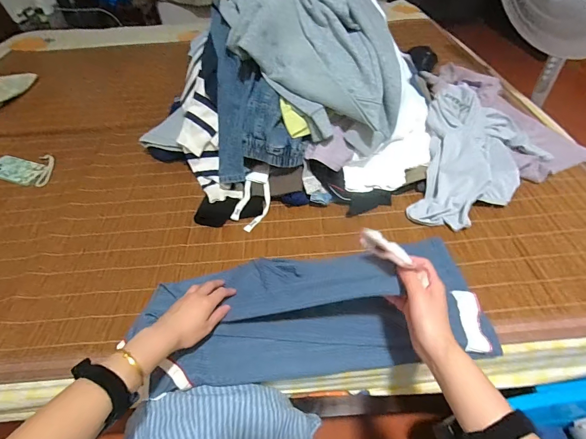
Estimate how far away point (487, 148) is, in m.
0.68
